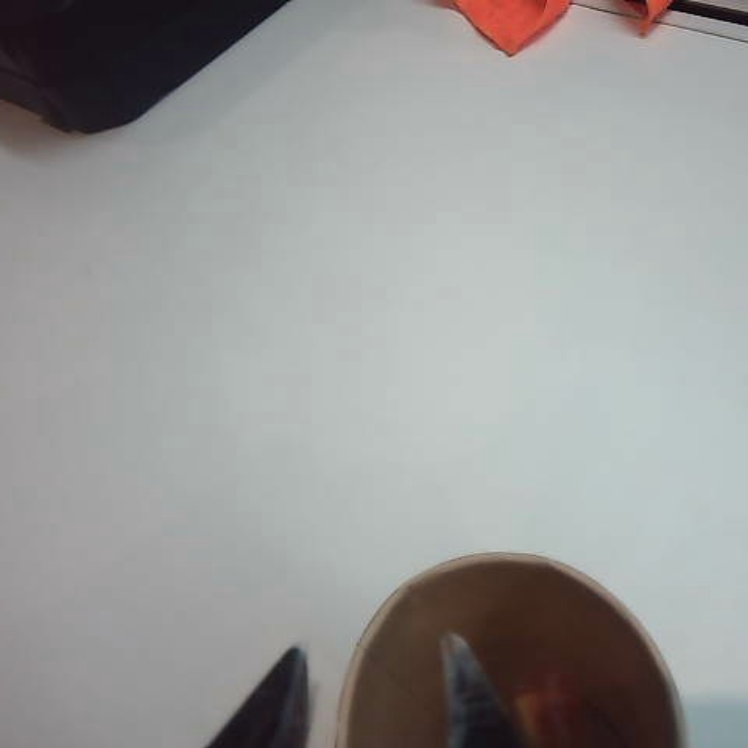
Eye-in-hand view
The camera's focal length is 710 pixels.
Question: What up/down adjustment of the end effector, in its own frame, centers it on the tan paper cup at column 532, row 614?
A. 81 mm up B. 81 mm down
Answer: B. 81 mm down

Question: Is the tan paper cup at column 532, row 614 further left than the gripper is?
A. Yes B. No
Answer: B. No

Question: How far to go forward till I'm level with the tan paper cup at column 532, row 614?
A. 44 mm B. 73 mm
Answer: B. 73 mm

